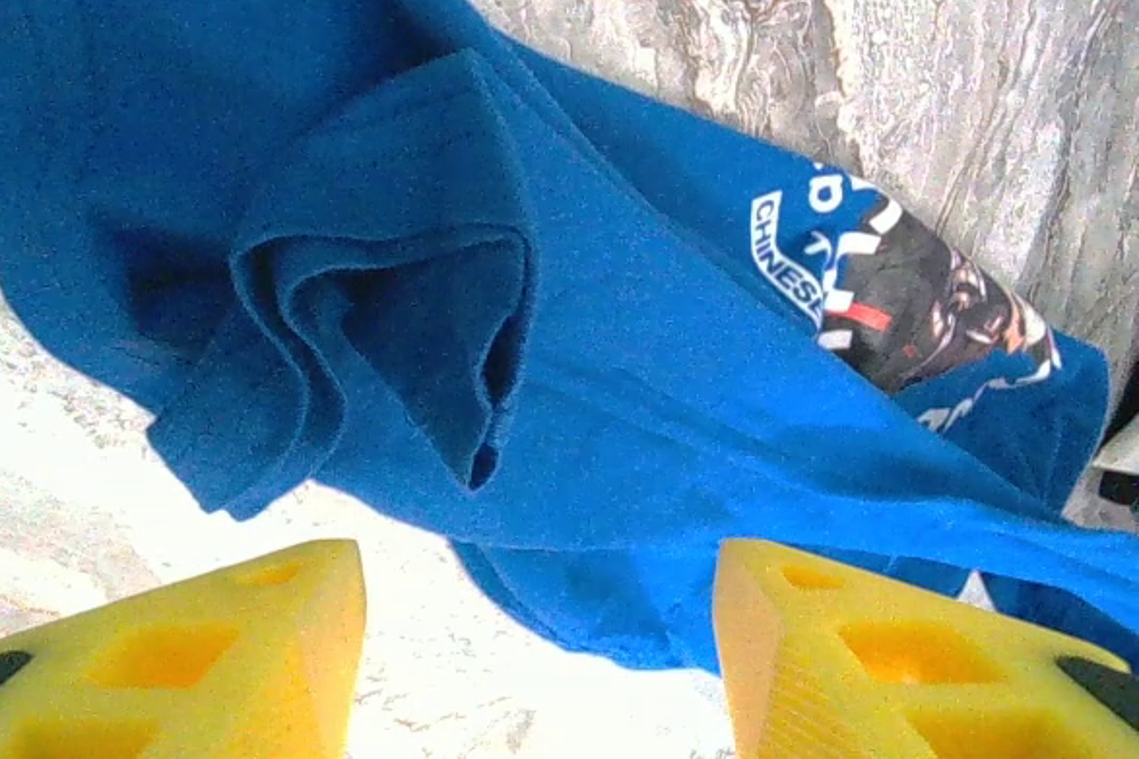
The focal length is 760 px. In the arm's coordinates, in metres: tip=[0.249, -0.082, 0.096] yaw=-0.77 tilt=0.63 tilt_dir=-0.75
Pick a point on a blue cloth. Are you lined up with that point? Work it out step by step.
Blue cloth: pixel (390, 259)
Where the gripper would land if it went straight down: (291, 323)
Offset right in the picture ≈ 0.002 m
Offset up in the picture ≈ 0.028 m
Picture right, in the arm's axes = (cos(yaw), sin(yaw)) = (cos(-0.77), sin(-0.77)) = (0.718, -0.696)
Picture up, in the arm's axes = (-sin(yaw), cos(yaw)) = (0.696, 0.718)
Move = offset right * picture right + offset up * picture up = 0.002 * (0.718, -0.696) + 0.028 * (0.696, 0.718) = (0.021, 0.019) m
Goal = tip + move = (0.249, -0.082) + (0.021, 0.019) = (0.270, -0.063) m
Distance to move = sqrt(0.021^2 + 0.019^2) = 0.028 m
Lined up (within 0.02 m)? 0.028 >= 0.02, so no
